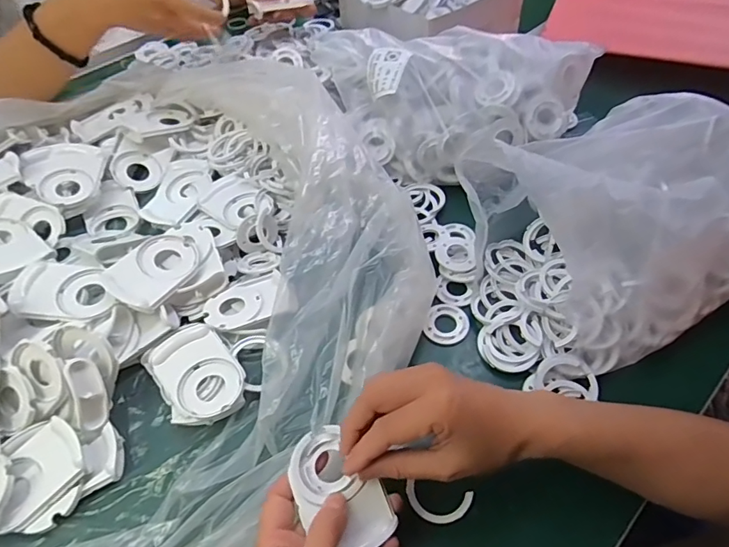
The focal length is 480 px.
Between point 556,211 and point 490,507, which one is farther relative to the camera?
point 556,211

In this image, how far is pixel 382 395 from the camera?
30.2 cm

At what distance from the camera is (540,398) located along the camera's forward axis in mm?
323

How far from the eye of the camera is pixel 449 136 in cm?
53.2

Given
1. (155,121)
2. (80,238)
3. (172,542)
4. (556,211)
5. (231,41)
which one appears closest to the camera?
(172,542)

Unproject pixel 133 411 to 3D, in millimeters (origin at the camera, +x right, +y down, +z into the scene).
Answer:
(-198, 121, 430)

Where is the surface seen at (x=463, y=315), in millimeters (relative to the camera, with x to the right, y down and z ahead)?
(97, 42, 459)

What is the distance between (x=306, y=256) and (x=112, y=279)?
0.17 meters

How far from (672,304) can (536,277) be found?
119 mm

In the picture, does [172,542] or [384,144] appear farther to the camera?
[384,144]

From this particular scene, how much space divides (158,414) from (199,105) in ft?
1.26

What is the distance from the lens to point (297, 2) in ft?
2.17

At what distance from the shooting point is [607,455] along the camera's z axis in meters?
0.30

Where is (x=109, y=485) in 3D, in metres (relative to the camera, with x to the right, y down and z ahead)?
(-0.199, 0.167, 0.389)

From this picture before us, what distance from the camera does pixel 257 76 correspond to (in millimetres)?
582

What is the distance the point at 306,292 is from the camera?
470 millimetres

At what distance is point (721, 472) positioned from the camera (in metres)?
0.29

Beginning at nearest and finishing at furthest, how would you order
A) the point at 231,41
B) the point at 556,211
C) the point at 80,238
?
1. the point at 556,211
2. the point at 80,238
3. the point at 231,41

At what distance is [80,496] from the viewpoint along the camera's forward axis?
1.239 ft

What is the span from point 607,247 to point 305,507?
316mm

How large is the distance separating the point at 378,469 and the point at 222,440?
14.5 centimetres

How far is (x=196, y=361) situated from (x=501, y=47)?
45.5 cm

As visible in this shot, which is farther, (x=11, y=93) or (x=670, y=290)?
(x=11, y=93)
